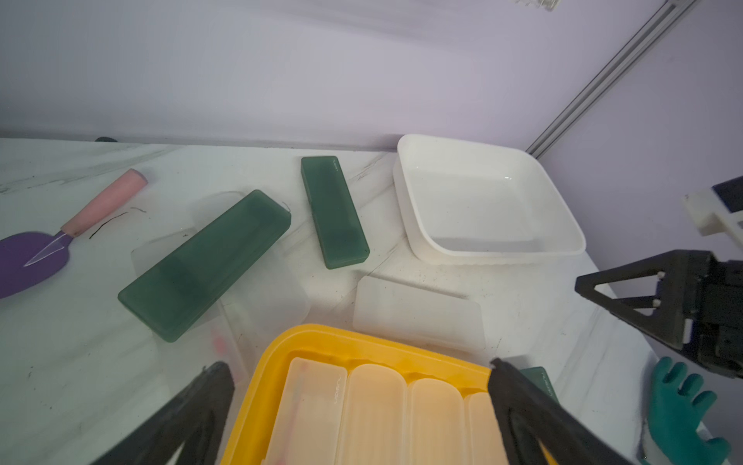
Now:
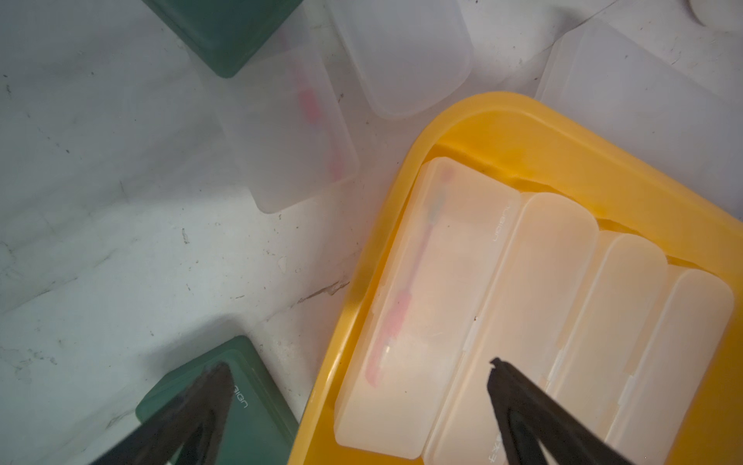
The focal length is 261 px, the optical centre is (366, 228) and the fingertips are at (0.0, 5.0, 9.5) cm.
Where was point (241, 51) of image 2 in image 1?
[182, 329]
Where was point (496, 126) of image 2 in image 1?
[312, 337]
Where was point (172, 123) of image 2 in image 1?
[131, 374]
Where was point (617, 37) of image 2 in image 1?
[378, 281]
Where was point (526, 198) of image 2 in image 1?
[350, 371]
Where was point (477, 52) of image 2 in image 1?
[315, 298]
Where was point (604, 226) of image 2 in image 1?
[408, 377]
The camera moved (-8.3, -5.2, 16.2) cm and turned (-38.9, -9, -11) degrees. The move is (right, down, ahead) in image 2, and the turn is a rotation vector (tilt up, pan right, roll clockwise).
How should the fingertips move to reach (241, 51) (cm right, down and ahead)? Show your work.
In image 1: (182, 329)
Lens distortion: small, but non-square pixels can throw off triangulation
Depth by eye ≈ 13.4 cm
Right of the camera ≈ -6.4 cm
Down from the camera ≈ -8.5 cm
Offset = (right, down, depth) − fingertips = (-6.4, -8.5, 13.4) − (0.0, 5.0, 9.5) = (-6.4, -13.5, 3.9) cm
Would closing now pinch that exact spot? no
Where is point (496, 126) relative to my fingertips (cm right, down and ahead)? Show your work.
In image 1: (312, 337)
Lens distortion: small
Corrected for the turn = (312, 337) rotated by (38.9, 9, 11) degrees = (354, 145)
Parallax in x = 354 − 496 = -142 px
Pixels from centre = 354 − 366 = -12 px
Depth = (focal length × move right − pixels from centre × move ahead) / parallax = (261 × (-8.3) − (-12) × 16.2) / (-142) = (-2166.3 − (-194.4)) / (-142) = -1971.9 / (-142) = 13.9 cm
Right of the camera ≈ 7.0 cm
Down from the camera ≈ -5.1 cm
Offset = (right, down, depth) − fingertips = (7.0, -5.1, 13.9) − (0.0, 5.0, 9.5) = (7.0, -10.1, 4.4) cm
Would closing now pinch that exact spot? no
